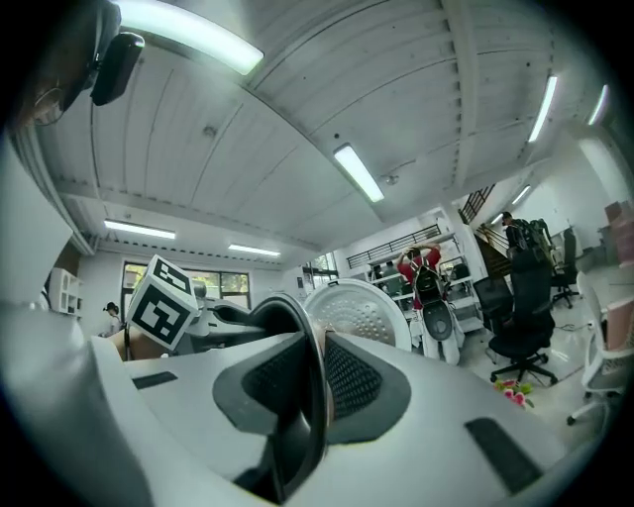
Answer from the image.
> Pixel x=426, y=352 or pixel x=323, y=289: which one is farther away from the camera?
Pixel x=426, y=352
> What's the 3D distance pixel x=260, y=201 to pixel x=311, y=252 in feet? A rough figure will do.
~8 ft
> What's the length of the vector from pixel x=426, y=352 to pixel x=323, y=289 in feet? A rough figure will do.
~7 ft
